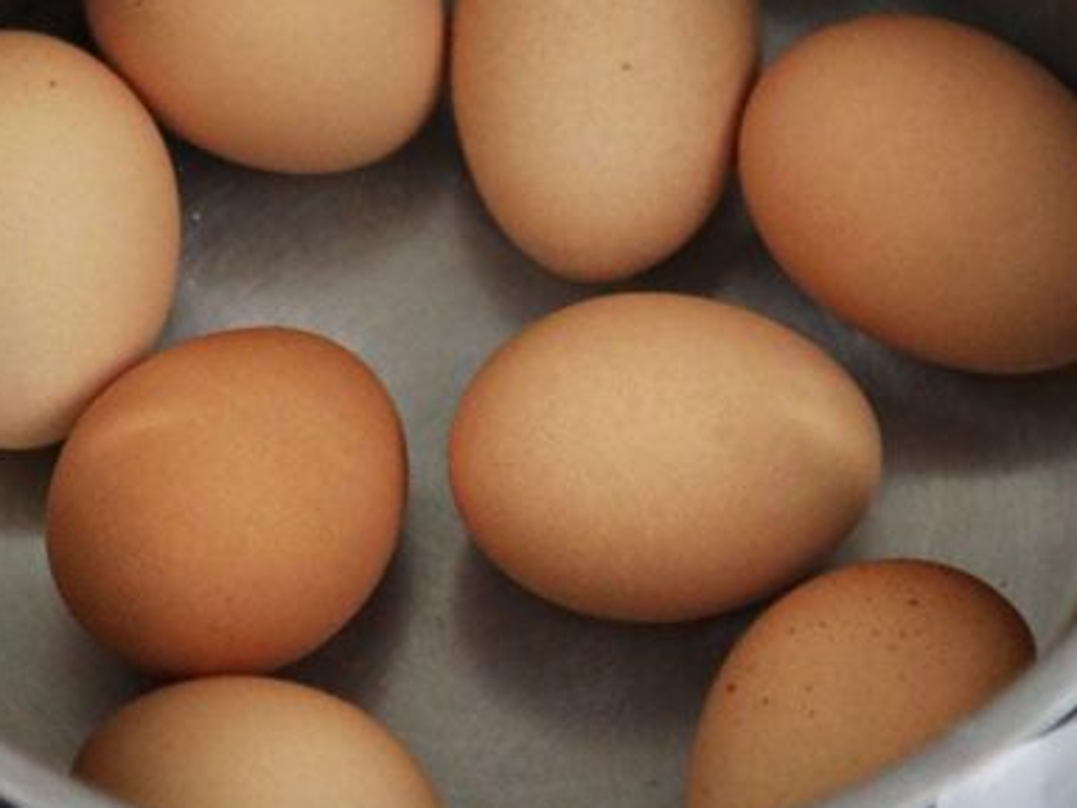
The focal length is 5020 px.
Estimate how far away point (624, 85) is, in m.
0.679
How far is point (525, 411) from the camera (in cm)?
65.9
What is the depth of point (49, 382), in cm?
67.0
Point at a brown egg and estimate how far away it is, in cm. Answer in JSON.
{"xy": [9, 234], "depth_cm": 66.2}
